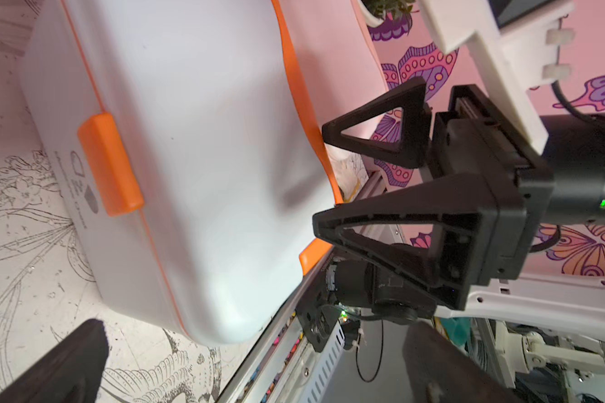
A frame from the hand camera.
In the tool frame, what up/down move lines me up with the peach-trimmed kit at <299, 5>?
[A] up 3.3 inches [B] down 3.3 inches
A
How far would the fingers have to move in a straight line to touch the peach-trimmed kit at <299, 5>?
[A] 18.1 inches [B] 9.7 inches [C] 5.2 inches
B
